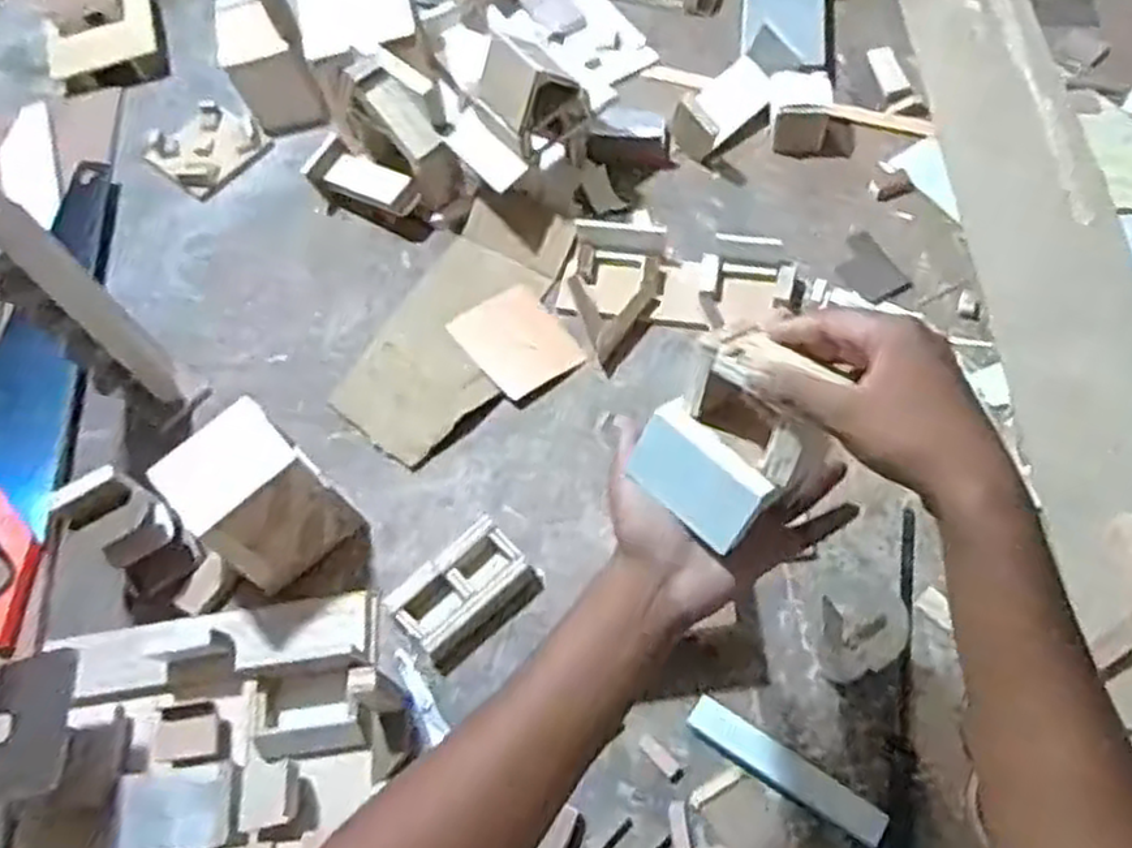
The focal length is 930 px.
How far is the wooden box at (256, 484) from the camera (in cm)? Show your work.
Edge pixels: (195, 431), (318, 564)
Real span ≈ 15.3 cm
Span in the image = √((318 - 195)² + (564 - 431)²) = 181 px
Distance from the camera = focal length · real span / span in the image = 930 · 15.3 / 181 = 78.6 cm
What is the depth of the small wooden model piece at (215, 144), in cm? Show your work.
Edge pixels: (172, 181), (249, 116)
Real span ≈ 11.5 cm
Span in the image = √((249 - 172)² + (181 - 116)²) = 101 px
Distance from the camera = focal length · real span / span in the image = 930 · 11.5 / 101 = 105.9 cm
